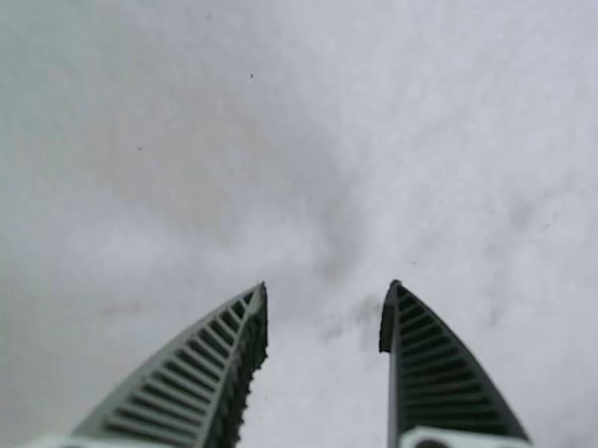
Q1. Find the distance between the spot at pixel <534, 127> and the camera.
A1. It's roughly 130 millimetres from the lens.

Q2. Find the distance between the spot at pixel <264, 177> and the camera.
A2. It's roughly 131 millimetres from the lens.

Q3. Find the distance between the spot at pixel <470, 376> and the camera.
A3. It's roughly 89 millimetres from the lens.

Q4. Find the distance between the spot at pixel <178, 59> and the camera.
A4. It's roughly 124 millimetres from the lens.

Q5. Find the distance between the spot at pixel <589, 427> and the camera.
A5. It's roughly 152 millimetres from the lens.

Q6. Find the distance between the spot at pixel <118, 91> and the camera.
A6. It's roughly 125 millimetres from the lens.

